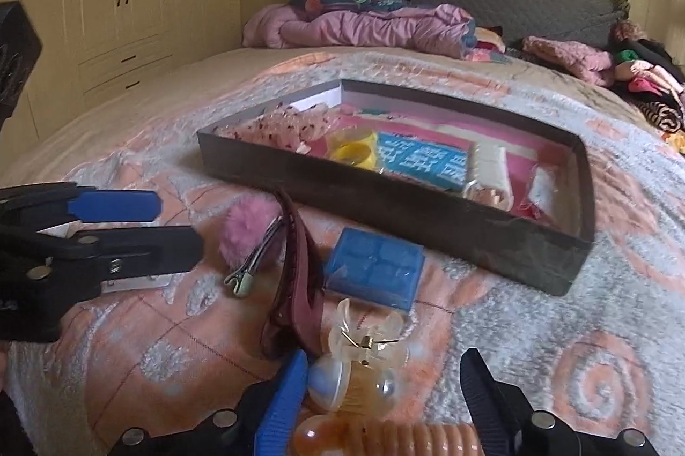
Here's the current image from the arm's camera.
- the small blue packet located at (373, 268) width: 4cm
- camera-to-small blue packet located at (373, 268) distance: 15cm
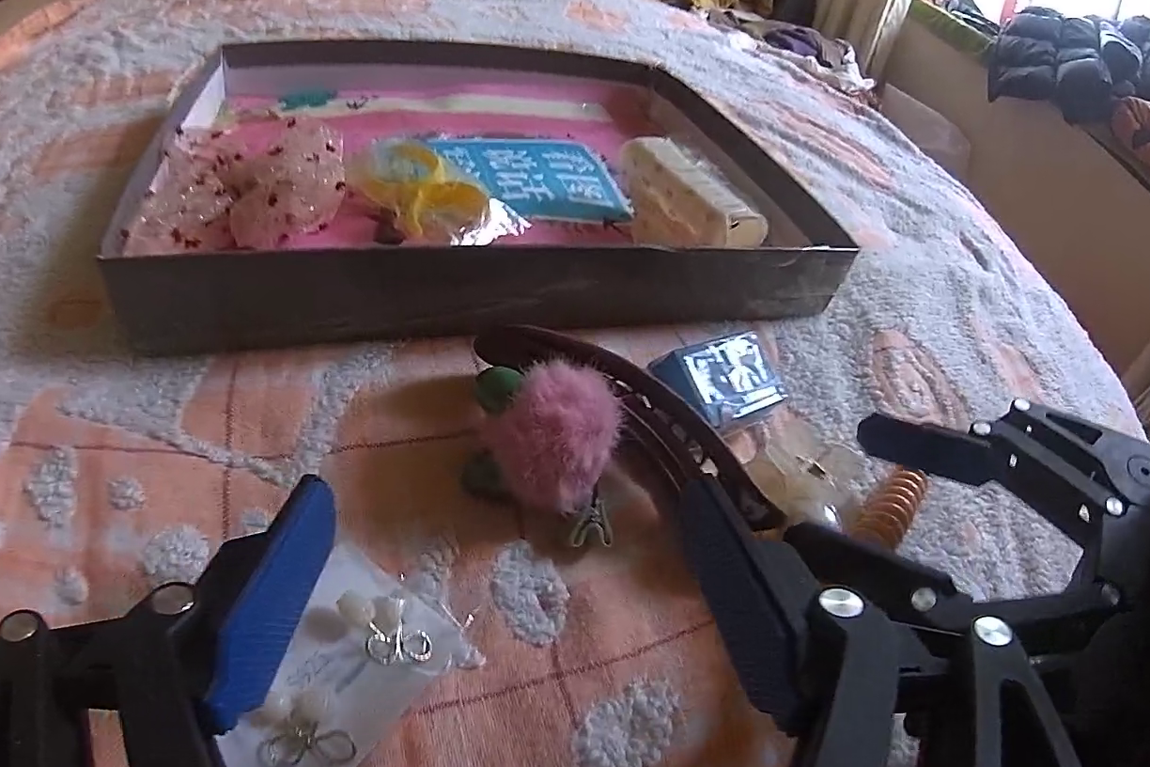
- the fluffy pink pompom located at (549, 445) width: 3cm
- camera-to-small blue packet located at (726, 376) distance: 18cm
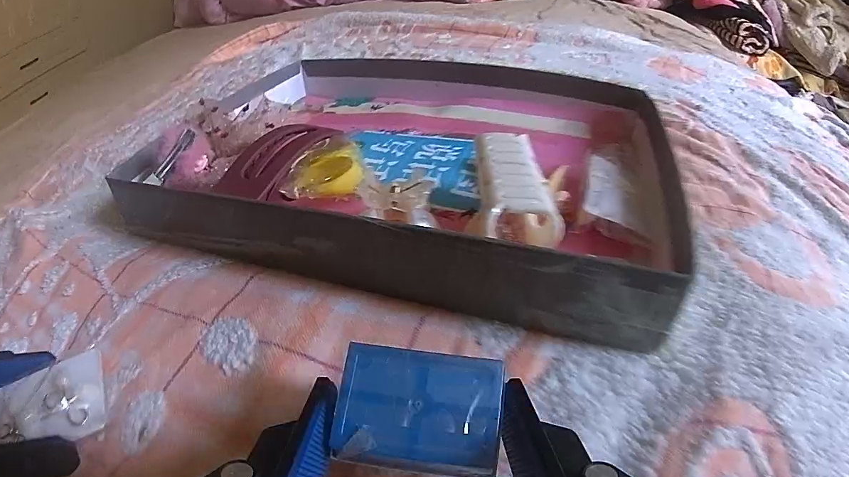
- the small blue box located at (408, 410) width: 4cm
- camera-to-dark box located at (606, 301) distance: 14cm
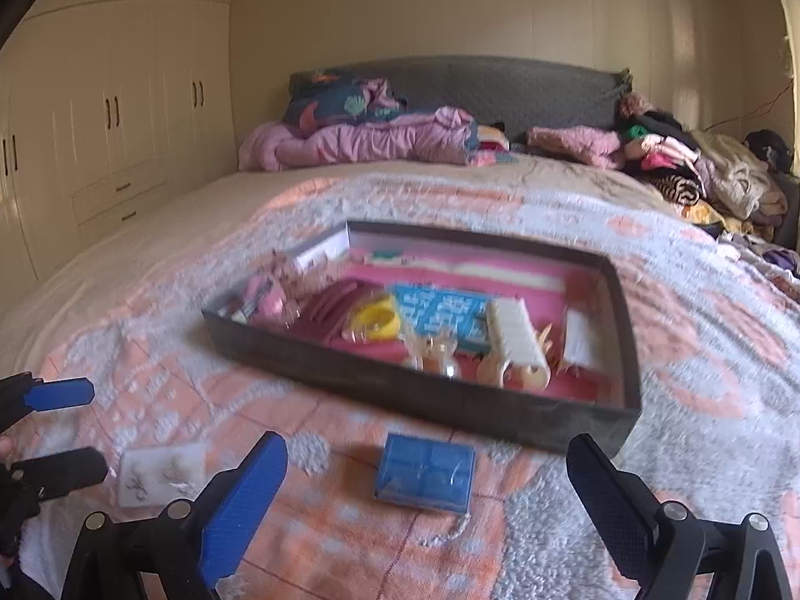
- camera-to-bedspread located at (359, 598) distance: 12cm
